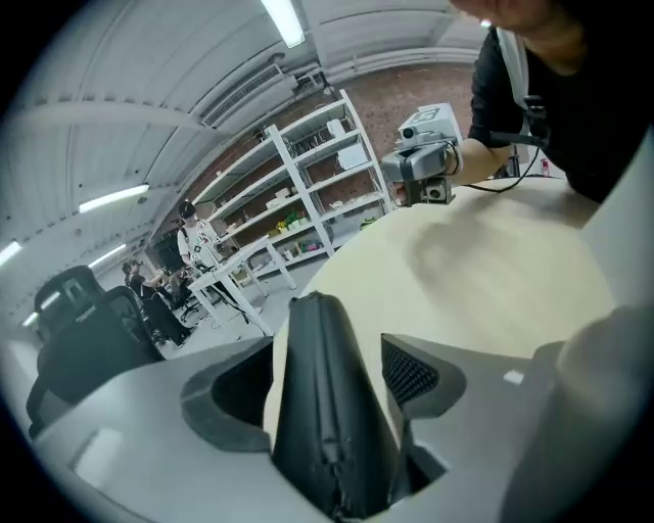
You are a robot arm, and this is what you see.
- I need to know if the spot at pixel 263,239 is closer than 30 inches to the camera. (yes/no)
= No
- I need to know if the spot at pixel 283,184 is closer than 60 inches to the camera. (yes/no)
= No
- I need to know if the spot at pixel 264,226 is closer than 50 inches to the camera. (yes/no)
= No
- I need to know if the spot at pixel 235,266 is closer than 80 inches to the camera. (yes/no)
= Yes
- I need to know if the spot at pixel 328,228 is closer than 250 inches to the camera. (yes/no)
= Yes
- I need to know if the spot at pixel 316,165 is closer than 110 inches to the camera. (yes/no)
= Yes
